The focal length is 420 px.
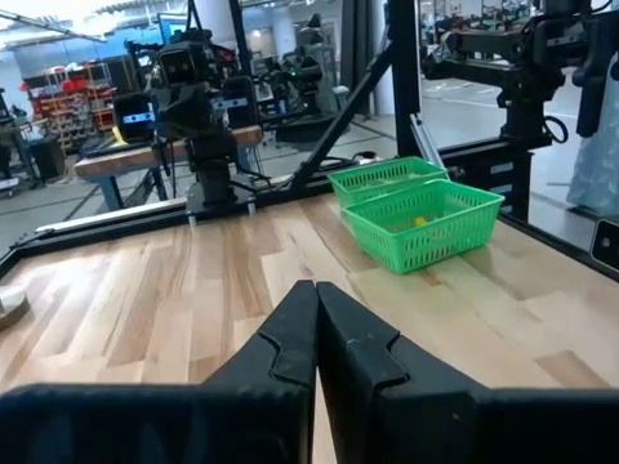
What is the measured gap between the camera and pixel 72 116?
379.5cm

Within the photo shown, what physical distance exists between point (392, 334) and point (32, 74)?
4.701 meters

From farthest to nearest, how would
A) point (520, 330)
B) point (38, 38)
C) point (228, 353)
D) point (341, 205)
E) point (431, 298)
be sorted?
point (38, 38), point (341, 205), point (431, 298), point (228, 353), point (520, 330)

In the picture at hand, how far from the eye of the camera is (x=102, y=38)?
3646mm

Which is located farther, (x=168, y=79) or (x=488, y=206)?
(x=168, y=79)

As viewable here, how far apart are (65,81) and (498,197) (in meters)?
4.263

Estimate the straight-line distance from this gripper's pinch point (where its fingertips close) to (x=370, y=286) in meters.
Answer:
0.345

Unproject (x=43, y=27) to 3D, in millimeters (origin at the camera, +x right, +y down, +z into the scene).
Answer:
(-2382, -1831, 3555)

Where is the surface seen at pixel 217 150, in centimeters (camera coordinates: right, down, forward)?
(-15.8, -13.9, 70.3)

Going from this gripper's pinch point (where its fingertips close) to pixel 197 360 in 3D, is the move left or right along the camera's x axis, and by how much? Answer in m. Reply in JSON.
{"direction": "left", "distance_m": 0.105}

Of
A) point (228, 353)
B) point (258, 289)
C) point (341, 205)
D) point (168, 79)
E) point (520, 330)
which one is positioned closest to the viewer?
point (520, 330)

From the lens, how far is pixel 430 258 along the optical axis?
1.566ft

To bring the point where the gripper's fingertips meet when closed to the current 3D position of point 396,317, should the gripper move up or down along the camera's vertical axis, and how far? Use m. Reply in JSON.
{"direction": "down", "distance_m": 0.059}

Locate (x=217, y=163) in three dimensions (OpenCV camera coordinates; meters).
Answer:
(-0.163, -0.121, 0.725)

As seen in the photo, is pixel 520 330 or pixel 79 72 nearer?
pixel 520 330

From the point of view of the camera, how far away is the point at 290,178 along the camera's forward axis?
0.781m

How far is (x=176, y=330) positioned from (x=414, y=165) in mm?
469

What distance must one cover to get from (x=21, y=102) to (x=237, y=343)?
4590 millimetres

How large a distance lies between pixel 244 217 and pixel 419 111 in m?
0.362

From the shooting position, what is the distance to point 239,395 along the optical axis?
0.118 feet

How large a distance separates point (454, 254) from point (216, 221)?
402 millimetres

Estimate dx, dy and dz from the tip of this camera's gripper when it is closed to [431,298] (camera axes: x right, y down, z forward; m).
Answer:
(0.114, 0.044, 0.301)

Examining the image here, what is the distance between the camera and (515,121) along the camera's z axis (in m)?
0.825

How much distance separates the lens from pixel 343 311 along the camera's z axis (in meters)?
0.087

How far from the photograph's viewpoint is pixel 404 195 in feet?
1.925

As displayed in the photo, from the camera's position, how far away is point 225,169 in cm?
73.5

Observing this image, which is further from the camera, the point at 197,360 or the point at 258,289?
the point at 258,289
